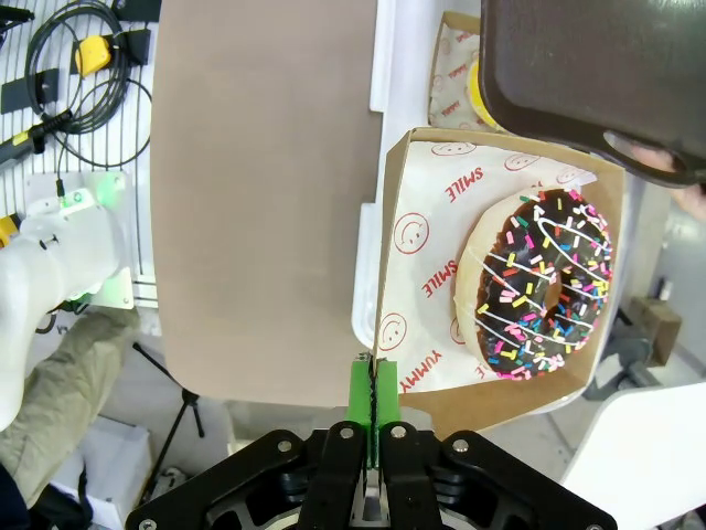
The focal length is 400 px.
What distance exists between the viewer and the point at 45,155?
0.530 metres

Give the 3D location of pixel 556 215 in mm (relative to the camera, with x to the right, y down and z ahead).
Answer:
(89, -26, 159)

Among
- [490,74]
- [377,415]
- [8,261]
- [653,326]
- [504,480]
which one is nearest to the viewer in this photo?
[504,480]

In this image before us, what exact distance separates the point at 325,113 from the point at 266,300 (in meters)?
0.237

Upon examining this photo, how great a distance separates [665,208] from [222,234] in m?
1.818

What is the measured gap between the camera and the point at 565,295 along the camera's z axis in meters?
0.174

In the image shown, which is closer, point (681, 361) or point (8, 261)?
point (8, 261)

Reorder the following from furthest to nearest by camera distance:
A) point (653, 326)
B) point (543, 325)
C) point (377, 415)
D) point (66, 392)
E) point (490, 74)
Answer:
point (653, 326) → point (66, 392) → point (490, 74) → point (543, 325) → point (377, 415)

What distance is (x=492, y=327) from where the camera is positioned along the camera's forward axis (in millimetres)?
168

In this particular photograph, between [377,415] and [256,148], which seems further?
[256,148]

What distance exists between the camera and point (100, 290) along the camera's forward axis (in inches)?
24.19

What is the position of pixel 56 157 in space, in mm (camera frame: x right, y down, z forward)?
(-512, -202, 534)

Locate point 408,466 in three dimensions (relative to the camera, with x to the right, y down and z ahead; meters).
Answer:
(0.014, 0.051, 0.097)

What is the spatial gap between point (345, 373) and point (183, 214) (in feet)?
0.972

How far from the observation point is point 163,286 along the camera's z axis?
0.478 metres

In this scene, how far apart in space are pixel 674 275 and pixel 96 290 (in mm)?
2203

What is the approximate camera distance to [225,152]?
42.5 centimetres

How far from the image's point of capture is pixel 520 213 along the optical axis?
6.24 inches

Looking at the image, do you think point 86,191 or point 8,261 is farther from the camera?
point 86,191

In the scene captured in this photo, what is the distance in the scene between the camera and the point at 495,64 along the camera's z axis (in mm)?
224

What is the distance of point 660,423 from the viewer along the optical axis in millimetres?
658

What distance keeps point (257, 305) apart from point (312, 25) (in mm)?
340

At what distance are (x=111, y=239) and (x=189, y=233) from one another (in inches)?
8.88
